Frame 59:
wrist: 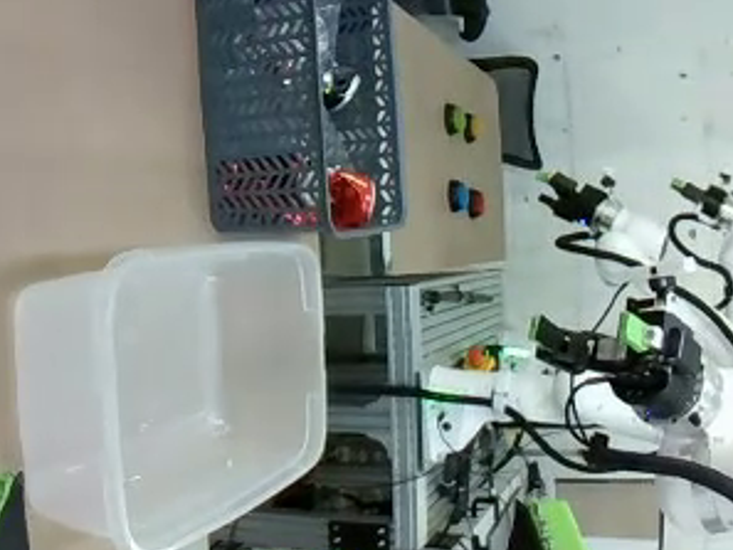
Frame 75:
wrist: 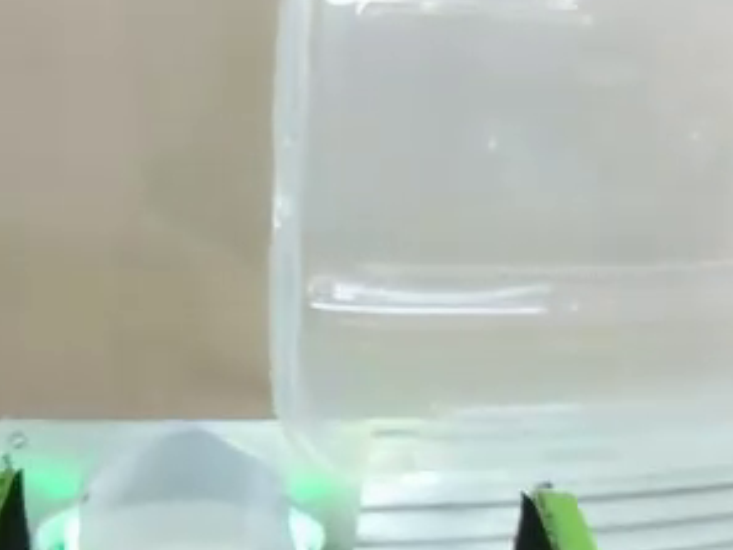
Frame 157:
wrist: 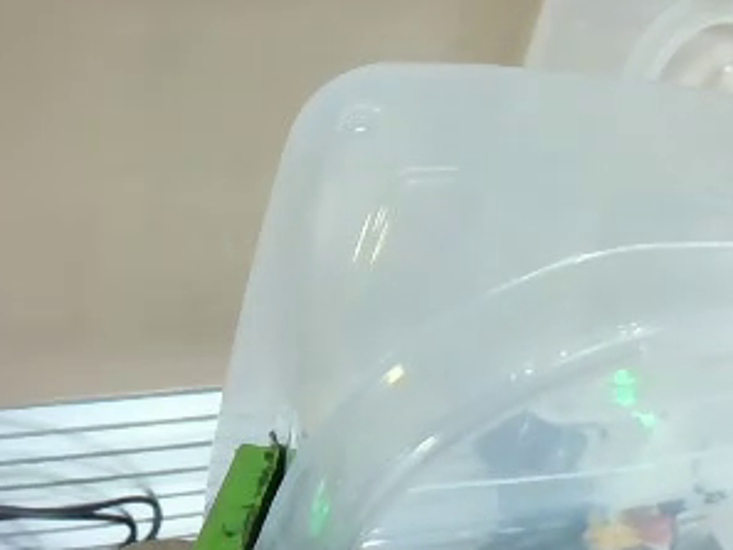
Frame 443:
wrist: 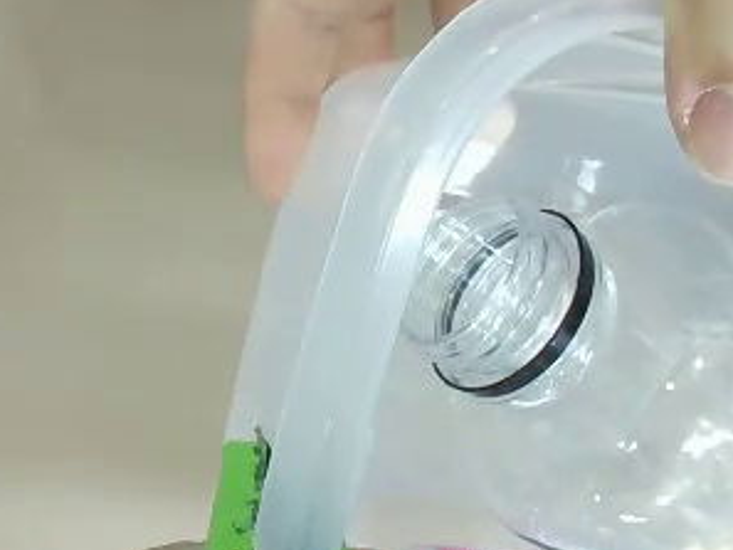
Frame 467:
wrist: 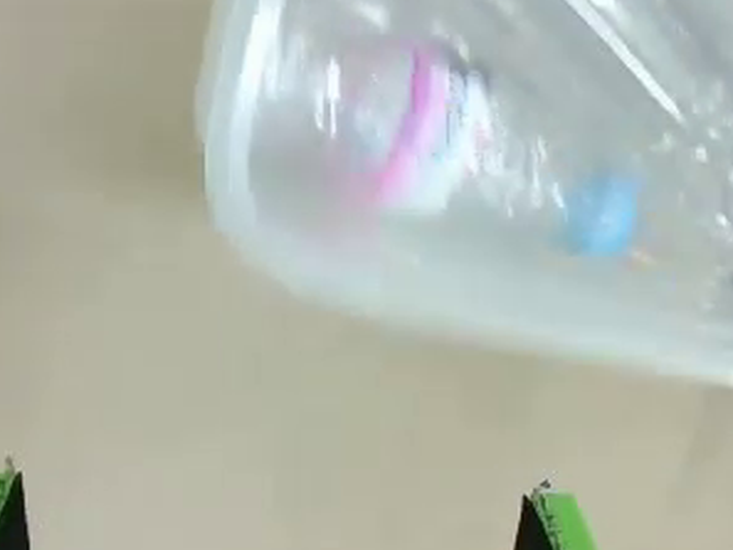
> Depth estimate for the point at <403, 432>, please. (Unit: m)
~0.50 m
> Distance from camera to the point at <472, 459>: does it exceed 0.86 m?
no
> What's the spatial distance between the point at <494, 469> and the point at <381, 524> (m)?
~0.08 m
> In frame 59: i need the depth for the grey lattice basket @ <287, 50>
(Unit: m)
~0.77 m
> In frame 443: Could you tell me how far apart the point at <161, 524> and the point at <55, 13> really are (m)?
~0.21 m
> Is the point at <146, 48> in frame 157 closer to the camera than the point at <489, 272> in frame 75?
yes
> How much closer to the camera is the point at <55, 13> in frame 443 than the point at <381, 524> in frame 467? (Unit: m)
0.22 m
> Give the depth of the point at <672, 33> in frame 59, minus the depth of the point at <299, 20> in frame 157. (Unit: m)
2.67 m
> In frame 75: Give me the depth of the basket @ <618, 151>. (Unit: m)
~0.41 m
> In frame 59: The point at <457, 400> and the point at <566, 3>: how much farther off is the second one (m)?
~1.19 m
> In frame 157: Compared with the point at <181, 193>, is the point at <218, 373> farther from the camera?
yes
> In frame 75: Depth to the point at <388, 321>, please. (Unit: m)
~0.41 m
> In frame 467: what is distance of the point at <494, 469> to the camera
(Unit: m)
~0.54 m
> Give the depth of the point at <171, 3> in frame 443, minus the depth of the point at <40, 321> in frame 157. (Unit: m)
-0.09 m
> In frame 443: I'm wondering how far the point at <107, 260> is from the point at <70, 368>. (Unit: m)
~0.05 m
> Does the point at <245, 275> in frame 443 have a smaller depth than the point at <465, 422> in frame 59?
yes
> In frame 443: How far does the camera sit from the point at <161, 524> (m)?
~0.36 m
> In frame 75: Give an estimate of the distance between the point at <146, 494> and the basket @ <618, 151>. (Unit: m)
~0.32 m
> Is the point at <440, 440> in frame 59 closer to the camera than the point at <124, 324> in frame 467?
no
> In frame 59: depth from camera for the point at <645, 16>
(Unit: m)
~3.05 m
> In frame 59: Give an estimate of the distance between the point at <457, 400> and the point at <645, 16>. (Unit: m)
~1.81 m
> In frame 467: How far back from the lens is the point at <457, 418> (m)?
~0.51 m
